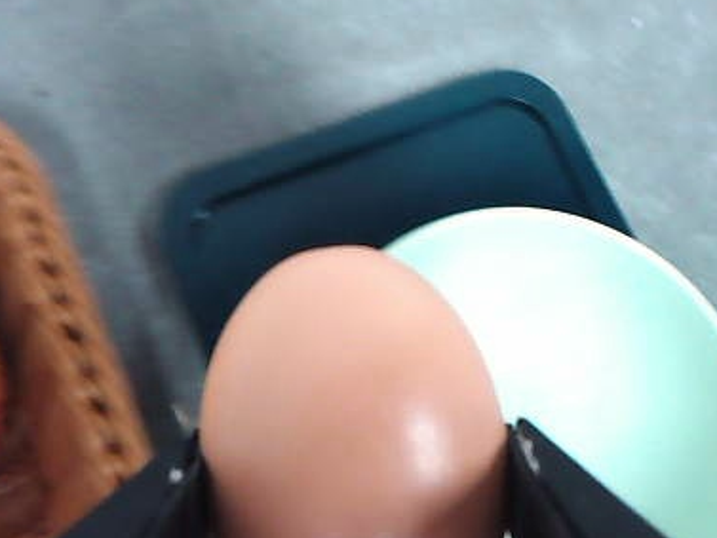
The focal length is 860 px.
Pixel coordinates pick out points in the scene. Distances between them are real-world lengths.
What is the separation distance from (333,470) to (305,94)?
251mm

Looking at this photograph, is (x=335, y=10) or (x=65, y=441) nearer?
(x=65, y=441)

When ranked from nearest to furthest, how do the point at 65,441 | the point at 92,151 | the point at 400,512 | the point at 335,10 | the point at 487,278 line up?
the point at 400,512 < the point at 65,441 < the point at 487,278 < the point at 92,151 < the point at 335,10

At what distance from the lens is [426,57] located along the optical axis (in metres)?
0.350

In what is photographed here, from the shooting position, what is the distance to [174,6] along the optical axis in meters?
0.345

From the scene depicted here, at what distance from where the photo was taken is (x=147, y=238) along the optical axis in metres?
0.315

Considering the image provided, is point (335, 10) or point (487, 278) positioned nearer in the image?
point (487, 278)

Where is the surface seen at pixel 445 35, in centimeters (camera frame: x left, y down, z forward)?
(-3.6, -9.7, 35.4)

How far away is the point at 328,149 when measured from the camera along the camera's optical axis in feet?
1.073

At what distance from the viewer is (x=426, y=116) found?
0.335 metres

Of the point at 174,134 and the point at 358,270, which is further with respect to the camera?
the point at 174,134

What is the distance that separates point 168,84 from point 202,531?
0.819 feet

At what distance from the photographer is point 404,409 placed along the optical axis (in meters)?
0.109

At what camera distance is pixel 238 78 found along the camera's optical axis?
0.339m

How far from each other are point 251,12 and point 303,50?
0.027 metres

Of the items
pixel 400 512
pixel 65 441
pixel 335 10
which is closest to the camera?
pixel 400 512

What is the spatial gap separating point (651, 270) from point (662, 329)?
0.071 ft

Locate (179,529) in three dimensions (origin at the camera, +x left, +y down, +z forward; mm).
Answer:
(21, 31, 105)

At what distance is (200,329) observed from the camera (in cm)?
30.3

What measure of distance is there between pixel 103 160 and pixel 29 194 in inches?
2.95

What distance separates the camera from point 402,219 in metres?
0.326

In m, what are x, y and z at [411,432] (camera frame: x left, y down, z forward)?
(-0.007, 0.020, 0.109)

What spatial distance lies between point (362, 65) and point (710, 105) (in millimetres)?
146
